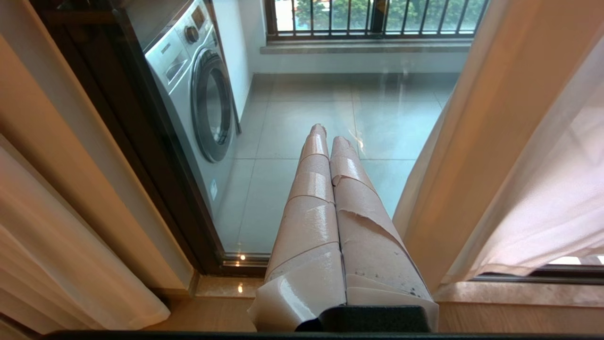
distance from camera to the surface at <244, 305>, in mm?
around 1135 mm
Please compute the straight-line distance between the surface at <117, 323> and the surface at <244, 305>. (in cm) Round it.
around 41 cm
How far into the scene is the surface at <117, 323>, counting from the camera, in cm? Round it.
around 95 cm
